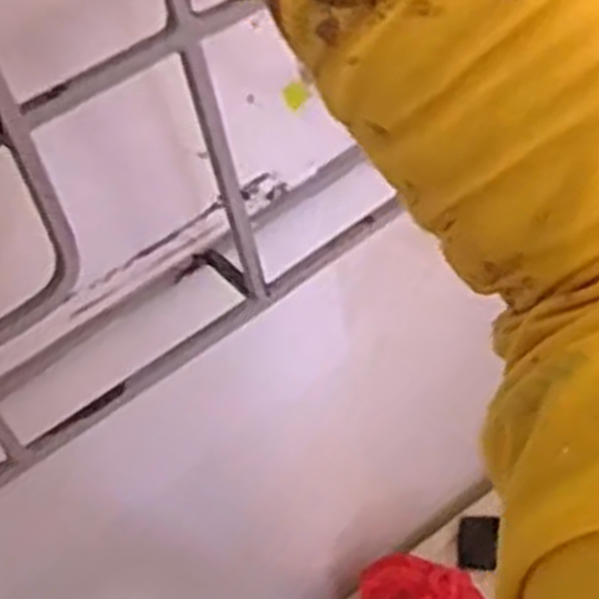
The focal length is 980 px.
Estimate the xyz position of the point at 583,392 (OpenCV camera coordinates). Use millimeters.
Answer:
(64, 21, 216)

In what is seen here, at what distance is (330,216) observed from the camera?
2.791ft

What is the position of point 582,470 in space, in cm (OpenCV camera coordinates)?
(6.2, 3.7, 20.8)

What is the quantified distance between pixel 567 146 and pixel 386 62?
4.7 cm

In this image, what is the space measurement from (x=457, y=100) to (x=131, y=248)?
55.0 centimetres

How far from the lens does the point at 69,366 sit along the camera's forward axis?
76.5 cm

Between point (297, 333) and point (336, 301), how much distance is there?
0.052 m

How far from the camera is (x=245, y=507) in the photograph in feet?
3.632

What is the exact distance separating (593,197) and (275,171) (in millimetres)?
605

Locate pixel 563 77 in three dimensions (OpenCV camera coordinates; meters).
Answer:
(0.060, -0.050, 0.226)

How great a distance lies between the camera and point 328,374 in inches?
40.19

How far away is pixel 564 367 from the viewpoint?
0.726 ft

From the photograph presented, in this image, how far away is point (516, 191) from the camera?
0.241 metres

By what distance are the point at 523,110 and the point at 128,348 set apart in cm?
58.3

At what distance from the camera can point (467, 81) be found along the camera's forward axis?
0.766 ft

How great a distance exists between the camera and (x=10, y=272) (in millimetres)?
706

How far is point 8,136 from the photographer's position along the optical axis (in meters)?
0.552

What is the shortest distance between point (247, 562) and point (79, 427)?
1.762 ft
